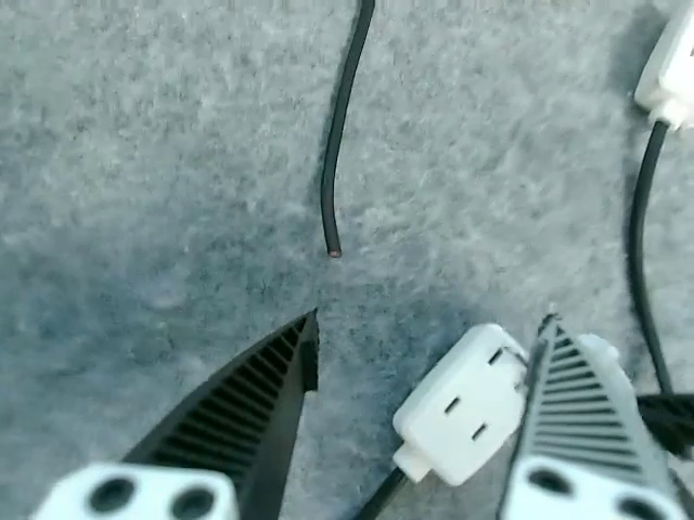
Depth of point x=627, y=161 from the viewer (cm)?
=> 19.8
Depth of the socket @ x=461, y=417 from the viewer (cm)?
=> 17.1
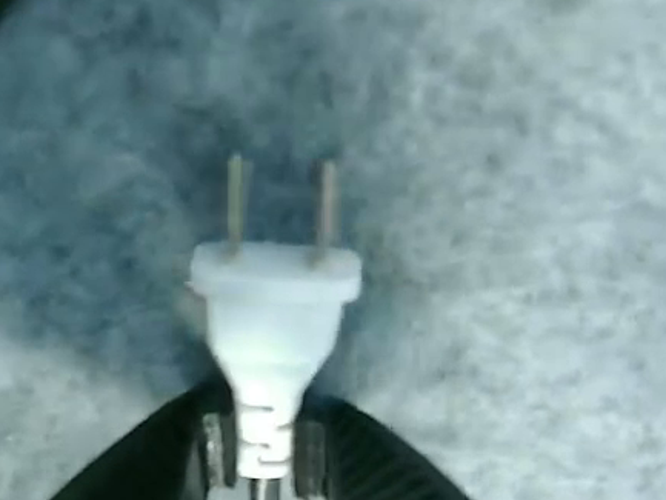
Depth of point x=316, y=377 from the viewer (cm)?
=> 12.5
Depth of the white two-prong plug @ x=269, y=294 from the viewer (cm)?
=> 11.0
